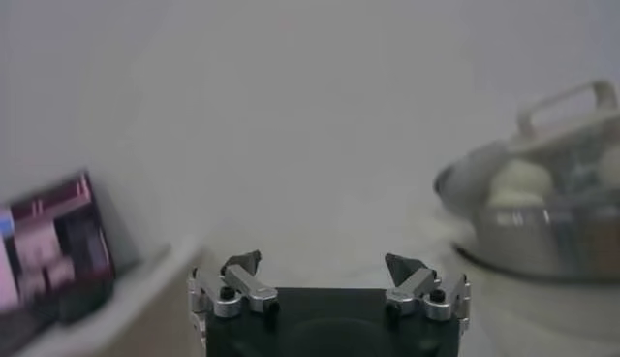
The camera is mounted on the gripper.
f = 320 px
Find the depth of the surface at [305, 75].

about 46.6 centimeters

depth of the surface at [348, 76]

about 46.5 centimeters

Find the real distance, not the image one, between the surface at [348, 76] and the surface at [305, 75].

about 6.2 centimeters

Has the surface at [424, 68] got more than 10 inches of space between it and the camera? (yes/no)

yes

